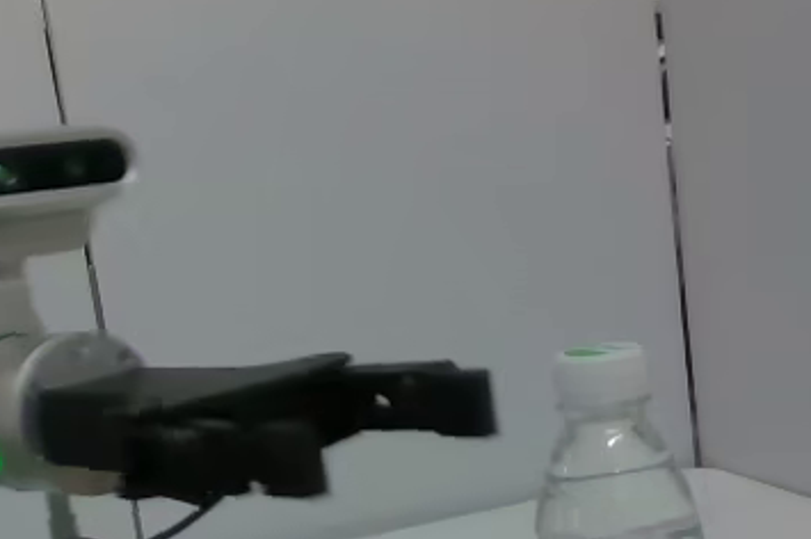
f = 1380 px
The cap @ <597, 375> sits 0.48 meters from the camera.
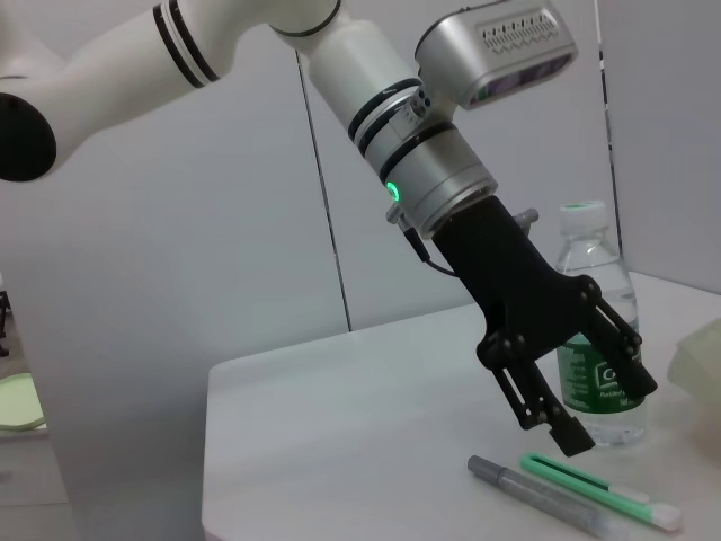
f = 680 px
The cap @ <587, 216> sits 0.47 meters from the camera.
